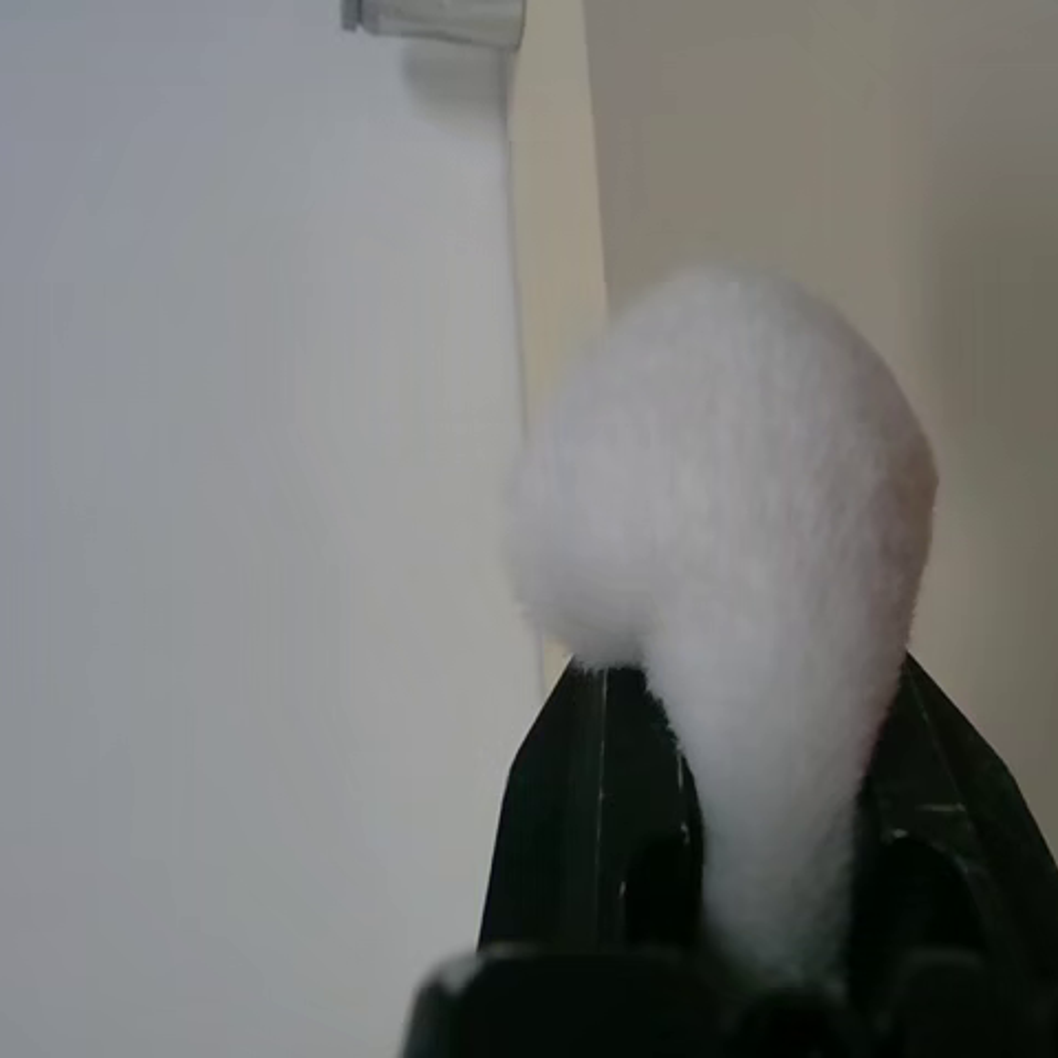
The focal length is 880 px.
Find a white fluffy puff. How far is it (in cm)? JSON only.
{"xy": [721, 501], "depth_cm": 5.9}
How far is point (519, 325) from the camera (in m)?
0.62
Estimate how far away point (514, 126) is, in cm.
59.7
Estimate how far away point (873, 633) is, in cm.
6.2
